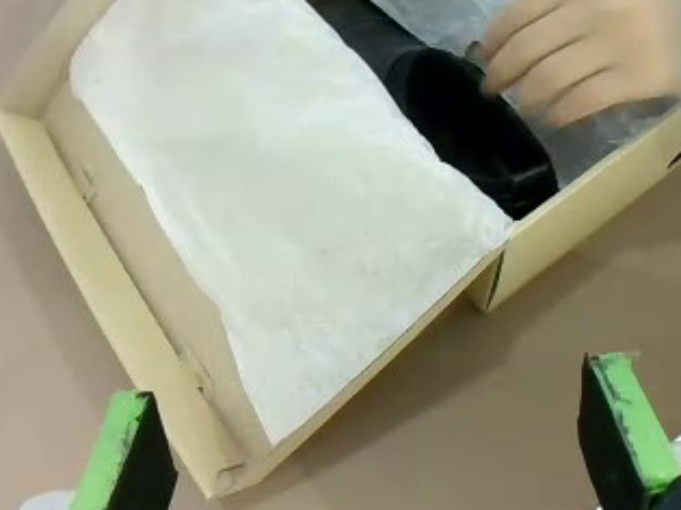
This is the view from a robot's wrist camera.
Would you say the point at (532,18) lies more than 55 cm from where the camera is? no
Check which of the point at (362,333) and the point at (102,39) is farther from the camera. the point at (102,39)
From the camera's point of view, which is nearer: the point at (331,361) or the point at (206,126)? the point at (331,361)
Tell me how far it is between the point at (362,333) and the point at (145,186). 19.4 cm
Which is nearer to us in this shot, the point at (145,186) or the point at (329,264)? the point at (329,264)
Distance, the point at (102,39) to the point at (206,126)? 12.7 cm
